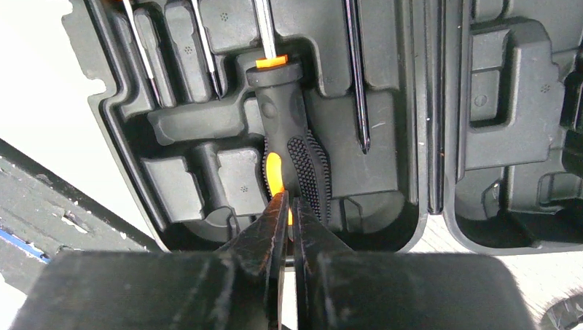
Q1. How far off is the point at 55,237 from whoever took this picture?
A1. ~224 millimetres

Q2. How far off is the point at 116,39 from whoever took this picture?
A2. ~137 millimetres

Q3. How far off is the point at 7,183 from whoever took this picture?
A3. ~209 millimetres

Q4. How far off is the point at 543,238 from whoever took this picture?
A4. ~149 millimetres

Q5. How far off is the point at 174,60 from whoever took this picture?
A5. ~146 millimetres

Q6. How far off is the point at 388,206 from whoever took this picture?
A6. ~174 millimetres

